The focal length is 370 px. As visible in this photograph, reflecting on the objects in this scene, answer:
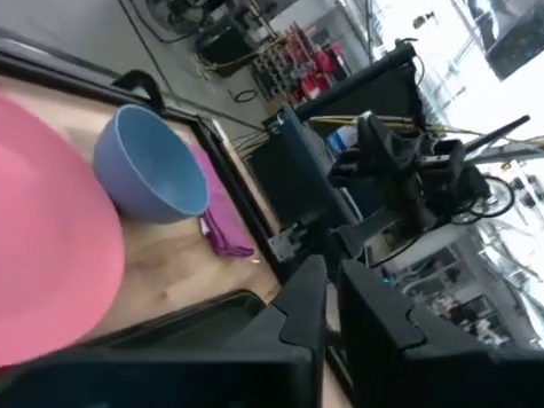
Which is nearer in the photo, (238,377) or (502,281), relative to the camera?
(238,377)

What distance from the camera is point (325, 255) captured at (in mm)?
729

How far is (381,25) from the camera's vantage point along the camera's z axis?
3.678 metres

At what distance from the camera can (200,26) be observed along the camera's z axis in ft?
12.322

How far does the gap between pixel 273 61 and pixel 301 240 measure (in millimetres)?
3638

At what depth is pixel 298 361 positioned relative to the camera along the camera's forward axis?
35mm

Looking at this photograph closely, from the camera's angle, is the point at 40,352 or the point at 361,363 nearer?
the point at 361,363

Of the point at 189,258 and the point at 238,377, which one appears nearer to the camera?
the point at 238,377

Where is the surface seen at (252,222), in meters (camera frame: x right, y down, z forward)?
(-0.035, 0.036, 0.699)

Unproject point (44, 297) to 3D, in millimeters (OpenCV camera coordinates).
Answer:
(-178, 73, 301)

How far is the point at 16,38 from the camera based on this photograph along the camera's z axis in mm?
1800

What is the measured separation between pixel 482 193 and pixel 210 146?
0.480 metres

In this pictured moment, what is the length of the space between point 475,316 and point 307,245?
11.328 feet

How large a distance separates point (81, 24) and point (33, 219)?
8.199 feet

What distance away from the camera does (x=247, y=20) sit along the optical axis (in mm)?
3780

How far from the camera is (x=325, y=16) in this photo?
383.6 centimetres

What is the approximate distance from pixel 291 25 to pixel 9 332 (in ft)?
13.690

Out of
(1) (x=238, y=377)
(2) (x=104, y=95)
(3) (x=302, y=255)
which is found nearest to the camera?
(1) (x=238, y=377)

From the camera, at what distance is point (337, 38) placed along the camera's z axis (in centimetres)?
382.3

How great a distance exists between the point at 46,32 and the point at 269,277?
2.084 m

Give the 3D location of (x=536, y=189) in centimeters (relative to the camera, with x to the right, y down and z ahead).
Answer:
(240.7, -13.1, 318.5)

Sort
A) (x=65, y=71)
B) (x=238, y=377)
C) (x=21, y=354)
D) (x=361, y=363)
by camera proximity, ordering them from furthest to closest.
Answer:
(x=65, y=71) > (x=21, y=354) > (x=361, y=363) > (x=238, y=377)

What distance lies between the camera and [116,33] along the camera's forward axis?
8.702 ft
